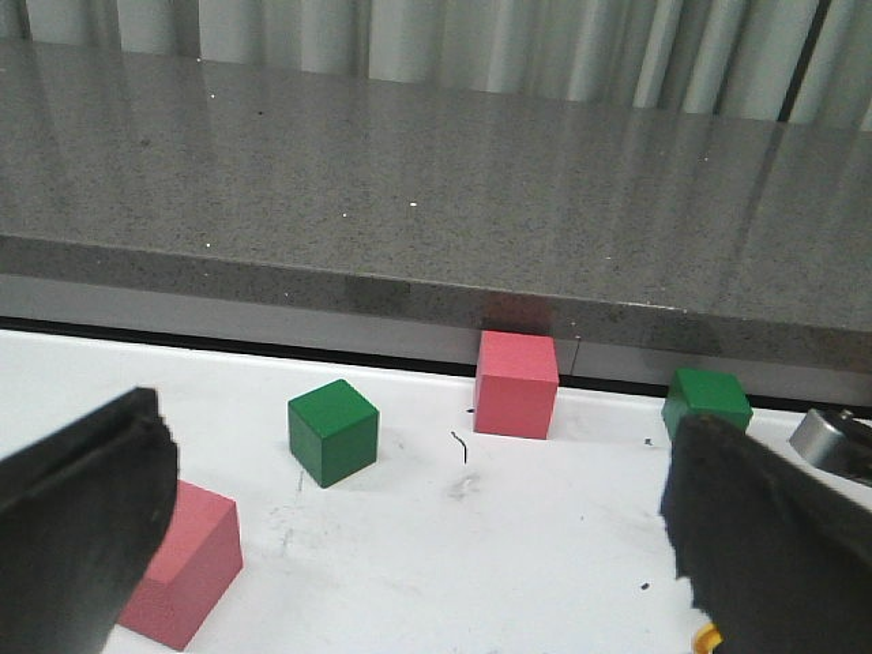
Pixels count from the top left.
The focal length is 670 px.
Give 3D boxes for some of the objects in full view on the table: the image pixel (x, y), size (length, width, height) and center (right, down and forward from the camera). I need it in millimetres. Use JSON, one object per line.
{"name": "green block", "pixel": [333, 429], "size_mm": [49, 48, 50], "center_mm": [-76, 81, 493]}

